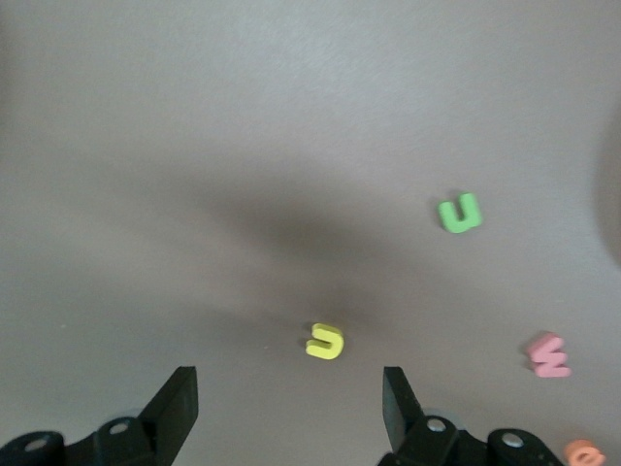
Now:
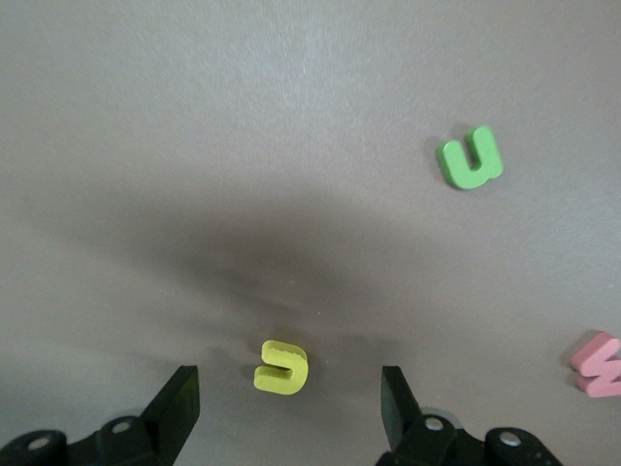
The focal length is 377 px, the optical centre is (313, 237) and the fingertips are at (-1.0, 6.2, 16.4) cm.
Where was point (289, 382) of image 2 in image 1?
[330, 351]
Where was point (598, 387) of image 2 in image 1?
[545, 370]
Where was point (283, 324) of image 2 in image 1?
[328, 313]
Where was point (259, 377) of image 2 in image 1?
[309, 346]
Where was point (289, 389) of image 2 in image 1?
[329, 356]
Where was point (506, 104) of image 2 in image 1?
[487, 177]
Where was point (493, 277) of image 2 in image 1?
[472, 291]
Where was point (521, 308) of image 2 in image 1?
[491, 313]
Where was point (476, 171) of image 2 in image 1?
[463, 221]
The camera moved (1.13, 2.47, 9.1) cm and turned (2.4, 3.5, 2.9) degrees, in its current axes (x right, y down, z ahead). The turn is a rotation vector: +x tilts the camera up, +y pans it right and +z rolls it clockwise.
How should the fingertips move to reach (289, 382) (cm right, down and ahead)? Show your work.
Same point in image 1: (330, 351)
Lens distortion: small
Corrected for the turn = (330, 351) rotated by (-2.4, -3.5, -2.9) degrees = (313, 368)
Parallax in x = 313 - 289 = 24 px
Pixels from centre = 313 - 313 = 0 px
Depth = (focal length · move right - pixels from centre · move ahead) / parallax = (377 · 1.13 - 0 · 9.1) / 24 = (426.01 - 0) / 24 = 426.01 / 24 = 17.8 cm
Right of the camera = (x - centre x) · depth / focal length = (289 - 313) · 17.8 / 377 = -1.1 cm
Down from the camera = (y - centre y) · depth / focal length = (382 - 237) · 17.8 / 377 = 6.8 cm
From the fingertips = (right, down, depth) - fingertips = (-1.1, 6.8, 17.8) - (-1.0, 6.2, 16.4) = (-0.1, 0.6, 1.4) cm
Would the fingertips close on that exact spot? maybe
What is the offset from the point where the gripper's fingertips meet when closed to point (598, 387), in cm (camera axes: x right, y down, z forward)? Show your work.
Same point in image 1: (545, 370)
Lens distortion: small
Corrected for the turn = (545, 370) rotated by (-2.4, -3.5, -2.9) degrees = (524, 372)
Parallax in x = 524 - 598 = -74 px
Pixels from centre = 524 - 313 = 211 px
Depth = (focal length · move right - pixels from centre · move ahead) / parallax = (377 · 1.13 - 211 · 9.1) / (-74) = (426.01 - 1920.1) / (-74) = -1494.09 / (-74) = 20.2 cm
Right of the camera = (x - centre x) · depth / focal length = (598 - 313) · 20.2 / 377 = 15.3 cm
Down from the camera = (y - centre y) · depth / focal length = (387 - 237) · 20.2 / 377 = 8.0 cm
From the fingertips = (right, down, depth) - fingertips = (15.3, 8.0, 20.2) - (-1.0, 6.2, 16.4) = (16.3, 1.8, 3.8) cm
Would the fingertips close on that exact spot? no
